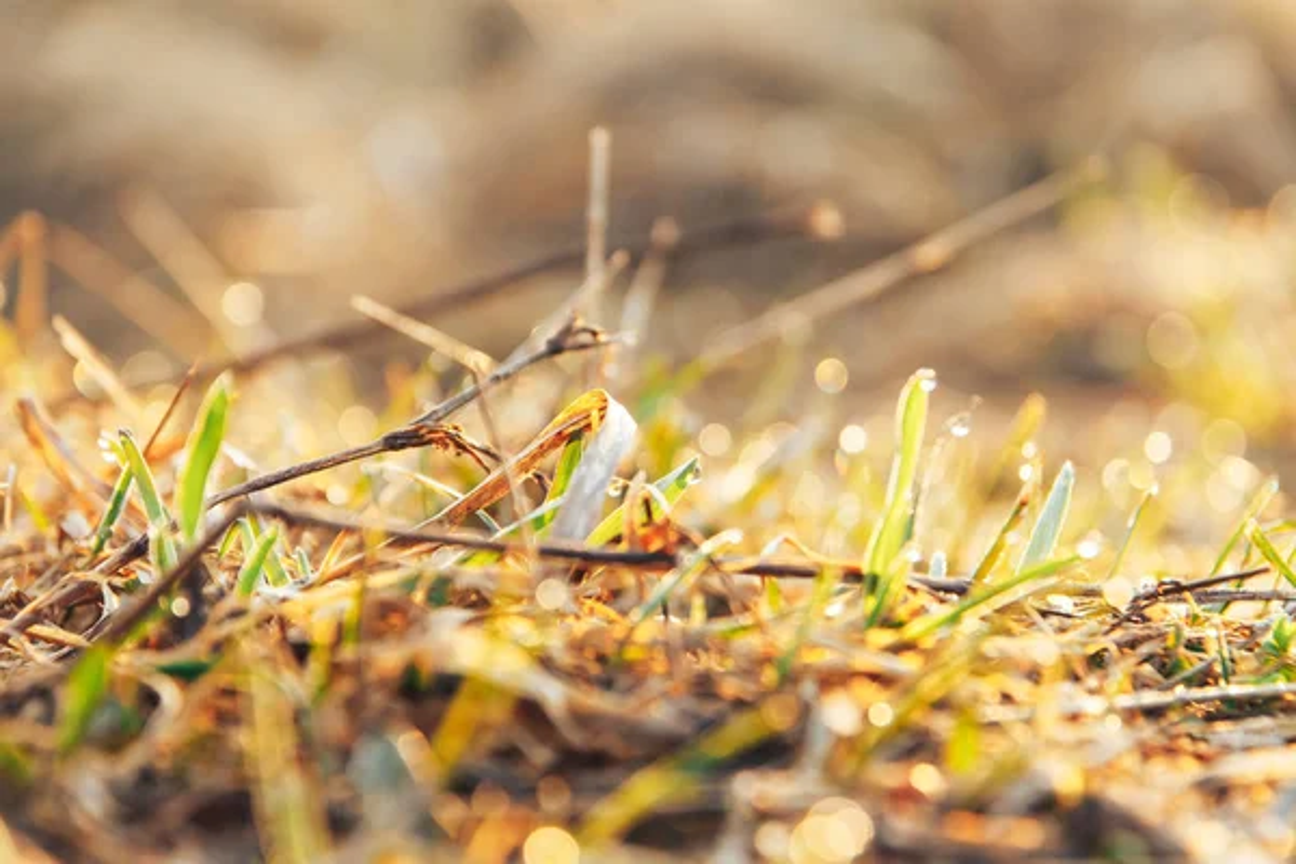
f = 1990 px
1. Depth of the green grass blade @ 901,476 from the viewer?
about 0.307 meters
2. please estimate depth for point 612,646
about 0.285 meters
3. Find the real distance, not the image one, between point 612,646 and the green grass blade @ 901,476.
about 0.055 meters
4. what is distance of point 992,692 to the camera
about 0.284 meters
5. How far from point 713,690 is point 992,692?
about 0.040 meters
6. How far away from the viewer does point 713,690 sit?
about 0.278 meters
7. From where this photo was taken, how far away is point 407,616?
about 0.282 meters
